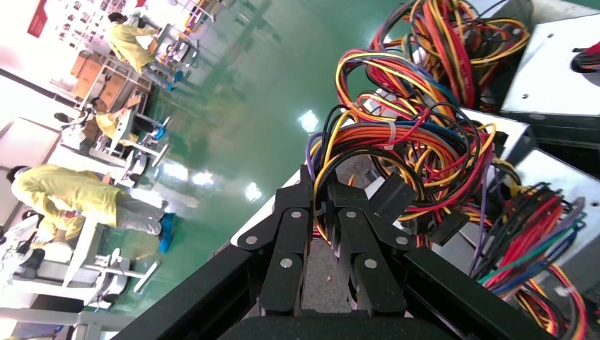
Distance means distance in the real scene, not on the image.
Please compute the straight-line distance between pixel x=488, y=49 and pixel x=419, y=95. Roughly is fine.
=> roughly 89 mm
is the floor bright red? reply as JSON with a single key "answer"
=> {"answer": "no"}
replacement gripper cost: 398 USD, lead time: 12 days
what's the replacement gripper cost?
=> 398 USD
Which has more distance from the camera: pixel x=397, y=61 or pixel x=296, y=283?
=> pixel x=397, y=61
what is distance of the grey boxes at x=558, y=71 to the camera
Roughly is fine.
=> roughly 235 mm
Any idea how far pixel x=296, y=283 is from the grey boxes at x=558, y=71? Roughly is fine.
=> roughly 272 mm
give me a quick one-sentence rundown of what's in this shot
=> A black gripper is over metal boxes with bundles of multicolored cables, with people in yellow tops at workstations on a shiny green floor in the background.
